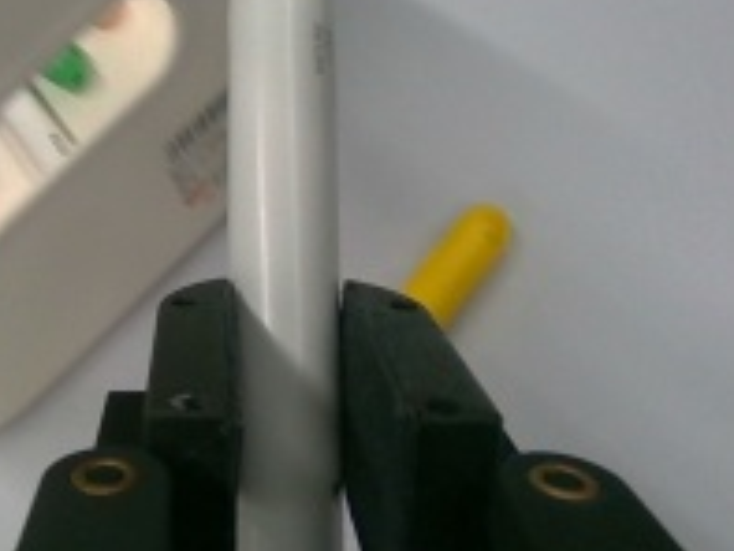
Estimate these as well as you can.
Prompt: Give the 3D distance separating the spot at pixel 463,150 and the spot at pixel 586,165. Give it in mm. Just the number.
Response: 36

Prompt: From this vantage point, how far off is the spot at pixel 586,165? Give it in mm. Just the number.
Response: 263

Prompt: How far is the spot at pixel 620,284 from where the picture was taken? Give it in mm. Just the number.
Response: 247

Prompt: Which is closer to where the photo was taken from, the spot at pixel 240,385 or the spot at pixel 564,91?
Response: spot at pixel 240,385

